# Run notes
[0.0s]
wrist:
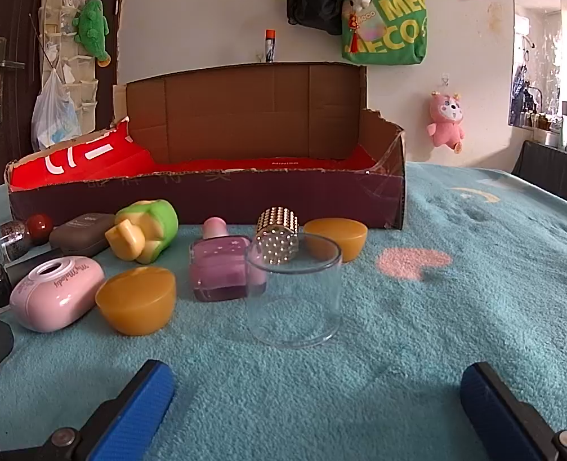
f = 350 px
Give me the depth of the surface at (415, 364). 11.1 centimetres
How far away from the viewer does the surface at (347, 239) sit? 18.7 centimetres
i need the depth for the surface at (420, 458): 7.4 centimetres
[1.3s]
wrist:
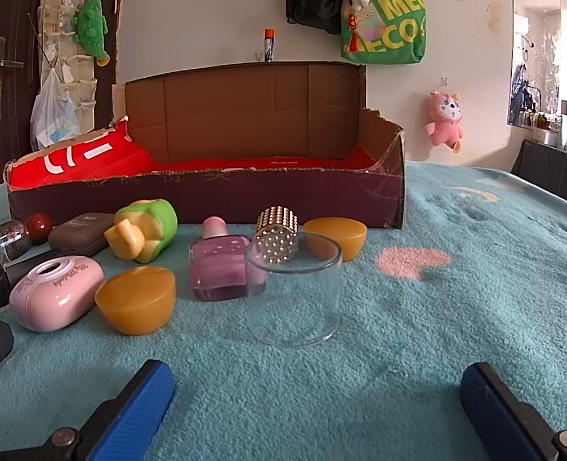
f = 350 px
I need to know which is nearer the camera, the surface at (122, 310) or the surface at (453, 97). the surface at (122, 310)
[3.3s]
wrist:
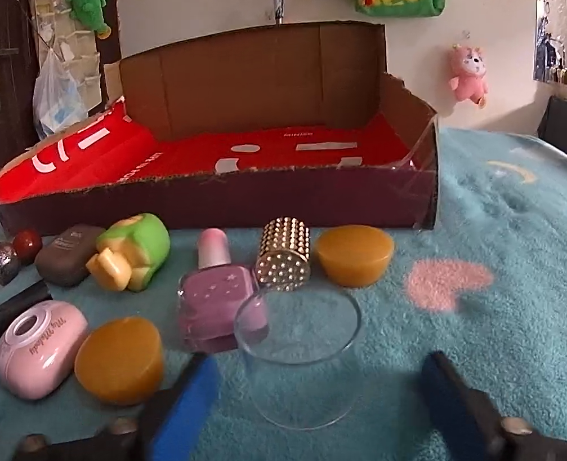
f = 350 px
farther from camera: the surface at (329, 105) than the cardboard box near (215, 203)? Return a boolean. true
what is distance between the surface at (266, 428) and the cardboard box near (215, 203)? 13.4 centimetres
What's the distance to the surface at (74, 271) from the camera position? 17.5 centimetres
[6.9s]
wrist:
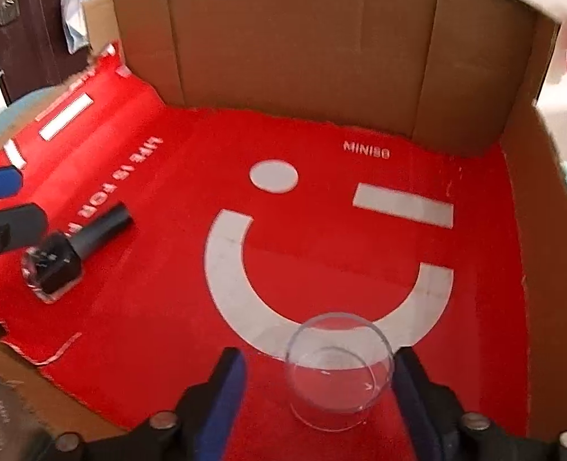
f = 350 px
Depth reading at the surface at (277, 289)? 17.0 centimetres
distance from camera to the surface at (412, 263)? 17.8 centimetres
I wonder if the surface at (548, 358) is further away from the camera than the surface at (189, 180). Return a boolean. false
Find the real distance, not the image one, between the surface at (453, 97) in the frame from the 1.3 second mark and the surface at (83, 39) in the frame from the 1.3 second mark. 142.5 centimetres
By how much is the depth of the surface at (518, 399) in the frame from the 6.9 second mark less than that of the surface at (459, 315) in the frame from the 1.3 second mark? 3.7 centimetres
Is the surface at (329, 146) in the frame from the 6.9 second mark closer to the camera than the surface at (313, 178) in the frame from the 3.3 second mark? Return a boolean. false
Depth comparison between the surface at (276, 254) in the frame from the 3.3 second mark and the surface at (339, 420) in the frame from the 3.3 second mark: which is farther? the surface at (276, 254) in the frame from the 3.3 second mark
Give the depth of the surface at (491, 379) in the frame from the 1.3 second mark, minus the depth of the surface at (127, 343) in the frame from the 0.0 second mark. -4.6 centimetres
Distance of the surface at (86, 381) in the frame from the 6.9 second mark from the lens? 13.3 centimetres
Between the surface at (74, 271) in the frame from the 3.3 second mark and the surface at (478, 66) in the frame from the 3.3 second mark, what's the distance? 135.2 centimetres
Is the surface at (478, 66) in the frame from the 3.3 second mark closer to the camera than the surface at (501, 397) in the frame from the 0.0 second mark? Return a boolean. false
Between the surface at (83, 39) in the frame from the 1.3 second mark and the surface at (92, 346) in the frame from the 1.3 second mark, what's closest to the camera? the surface at (92, 346) in the frame from the 1.3 second mark
